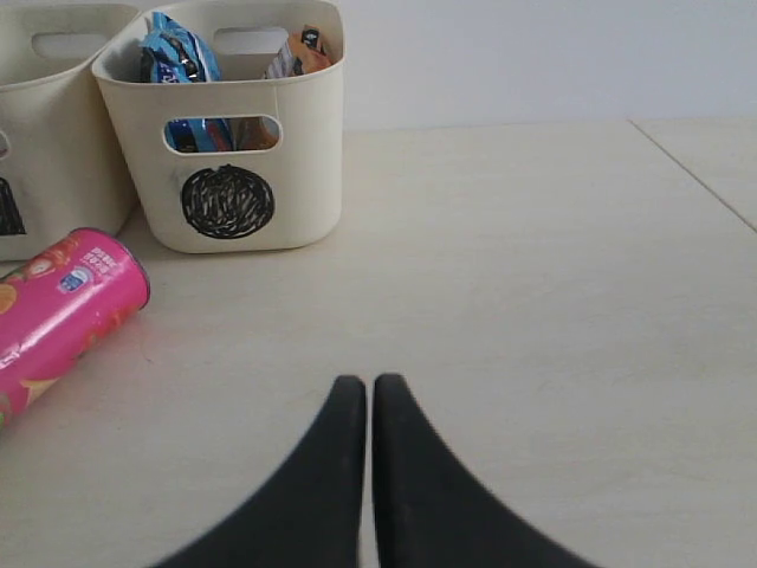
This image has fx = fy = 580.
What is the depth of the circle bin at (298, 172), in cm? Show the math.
Actual size: about 15.7 cm
Edges: (115, 126), (341, 126)
Size in pixels = 341 - 115 = 226 px
Distance from the camera = focal length * actual size / size in pixels = 580 * 15.7 / 226 = 40.3 cm
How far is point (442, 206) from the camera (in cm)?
53.4
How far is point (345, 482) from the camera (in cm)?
7.8
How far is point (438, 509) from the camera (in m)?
0.07
